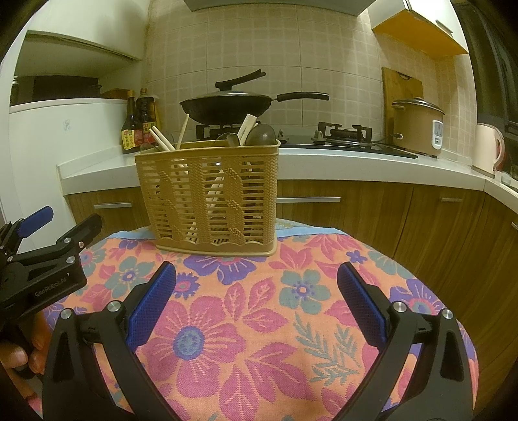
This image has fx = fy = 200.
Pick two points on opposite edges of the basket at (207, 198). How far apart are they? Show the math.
True span ≈ 16.2 cm
Edges: (204, 254), (207, 140)
Apparent span = sqrt((207 - 204)^2 + (254 - 140)^2) = 114 px
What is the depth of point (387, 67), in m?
0.699
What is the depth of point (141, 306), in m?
0.062
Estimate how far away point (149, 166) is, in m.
0.218
